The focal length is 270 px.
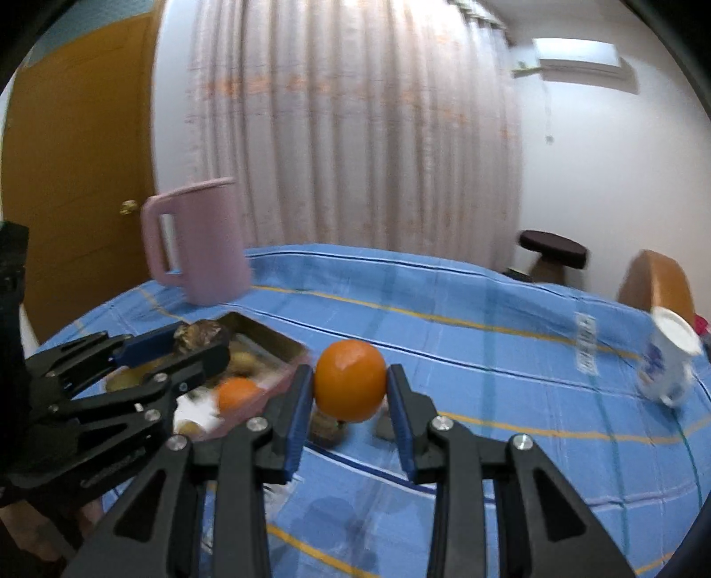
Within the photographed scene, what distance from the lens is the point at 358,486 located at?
17.0 cm

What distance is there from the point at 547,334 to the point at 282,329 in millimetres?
369

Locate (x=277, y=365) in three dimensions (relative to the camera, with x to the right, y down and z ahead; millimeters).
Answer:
(-81, 70, 301)

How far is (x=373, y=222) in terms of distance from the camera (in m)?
1.362

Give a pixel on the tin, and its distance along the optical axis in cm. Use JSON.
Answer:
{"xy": [285, 345], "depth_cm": 28.5}

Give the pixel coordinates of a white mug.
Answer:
(667, 360)

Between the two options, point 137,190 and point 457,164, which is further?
point 457,164

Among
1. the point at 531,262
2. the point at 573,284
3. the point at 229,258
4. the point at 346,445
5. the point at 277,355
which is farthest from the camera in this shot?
the point at 531,262

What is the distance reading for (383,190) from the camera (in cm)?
132.7

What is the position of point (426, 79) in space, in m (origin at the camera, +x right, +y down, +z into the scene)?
(0.448, -1.276, 1.101)

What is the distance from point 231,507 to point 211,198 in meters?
0.443

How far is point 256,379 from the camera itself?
0.917ft

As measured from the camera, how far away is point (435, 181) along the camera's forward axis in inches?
56.63

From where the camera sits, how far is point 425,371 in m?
0.282

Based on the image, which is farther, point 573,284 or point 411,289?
point 573,284

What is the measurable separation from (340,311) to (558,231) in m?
2.454

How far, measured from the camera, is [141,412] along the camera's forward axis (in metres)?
0.078

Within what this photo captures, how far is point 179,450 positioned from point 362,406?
0.076m

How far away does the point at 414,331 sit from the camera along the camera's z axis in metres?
0.348
